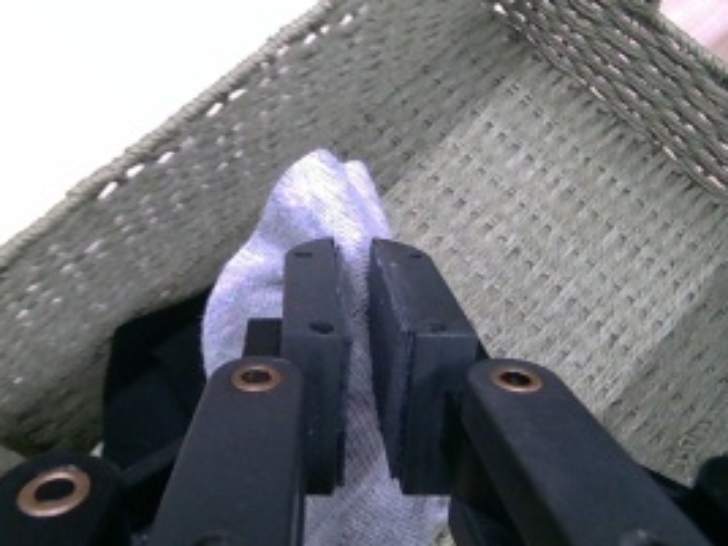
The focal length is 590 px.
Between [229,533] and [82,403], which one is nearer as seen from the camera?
[229,533]

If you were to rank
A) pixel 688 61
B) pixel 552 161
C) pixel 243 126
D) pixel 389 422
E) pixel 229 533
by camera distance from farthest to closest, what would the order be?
pixel 552 161 → pixel 688 61 → pixel 243 126 → pixel 389 422 → pixel 229 533

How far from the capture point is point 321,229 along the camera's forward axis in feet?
0.459

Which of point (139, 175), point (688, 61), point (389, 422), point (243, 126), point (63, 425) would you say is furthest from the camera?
point (688, 61)

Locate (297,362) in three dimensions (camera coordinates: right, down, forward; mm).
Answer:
(-10, 13, 87)

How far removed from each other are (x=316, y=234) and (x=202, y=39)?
288 mm

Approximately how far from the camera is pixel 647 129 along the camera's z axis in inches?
14.53

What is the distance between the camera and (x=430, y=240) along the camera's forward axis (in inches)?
13.34

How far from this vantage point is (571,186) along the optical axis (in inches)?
14.23

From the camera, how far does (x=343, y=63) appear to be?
0.946 feet

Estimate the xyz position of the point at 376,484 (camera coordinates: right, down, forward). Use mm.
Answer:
(2, 41, 114)

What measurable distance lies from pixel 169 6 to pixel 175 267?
0.622ft

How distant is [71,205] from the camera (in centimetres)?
20.1

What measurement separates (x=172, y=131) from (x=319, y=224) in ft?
0.354

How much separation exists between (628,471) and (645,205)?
33.5 cm

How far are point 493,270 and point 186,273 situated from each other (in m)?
0.170

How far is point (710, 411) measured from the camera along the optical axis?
324 mm

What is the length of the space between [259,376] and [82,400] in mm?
247

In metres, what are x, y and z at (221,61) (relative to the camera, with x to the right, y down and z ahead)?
(-0.091, -0.134, 0.371)

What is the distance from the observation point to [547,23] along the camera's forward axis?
37.1cm

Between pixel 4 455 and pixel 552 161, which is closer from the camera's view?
pixel 4 455

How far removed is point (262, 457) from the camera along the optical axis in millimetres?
62

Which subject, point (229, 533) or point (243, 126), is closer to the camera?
point (229, 533)
